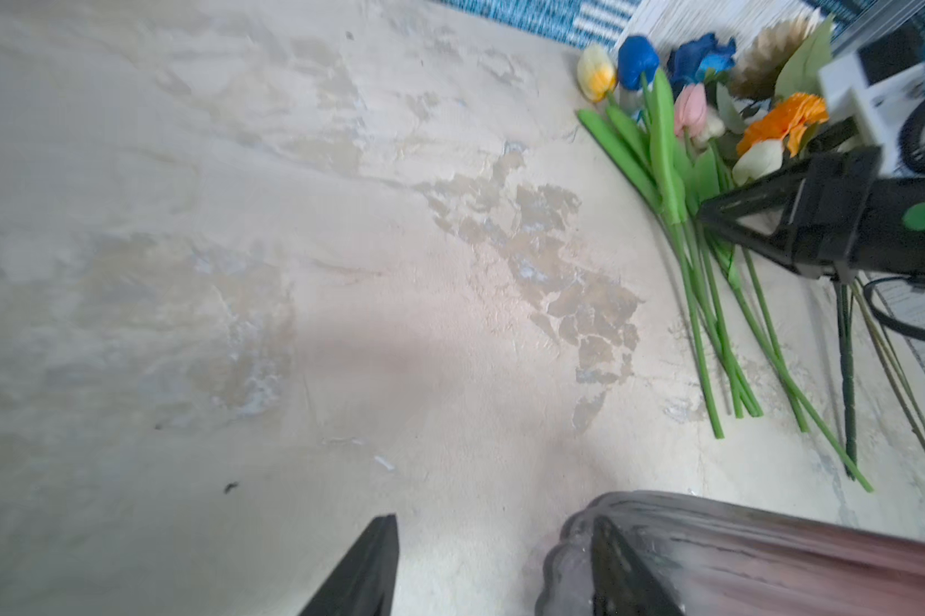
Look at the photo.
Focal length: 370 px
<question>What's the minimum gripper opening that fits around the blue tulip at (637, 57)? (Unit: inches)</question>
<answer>About 1.4 inches.</answer>
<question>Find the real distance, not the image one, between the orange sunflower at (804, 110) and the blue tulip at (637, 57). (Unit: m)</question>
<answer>About 0.179 meters.</answer>
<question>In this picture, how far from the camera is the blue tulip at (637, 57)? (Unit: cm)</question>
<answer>About 31.9 centimeters.</answer>
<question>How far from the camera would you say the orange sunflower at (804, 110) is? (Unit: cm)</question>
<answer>About 35.5 centimeters.</answer>
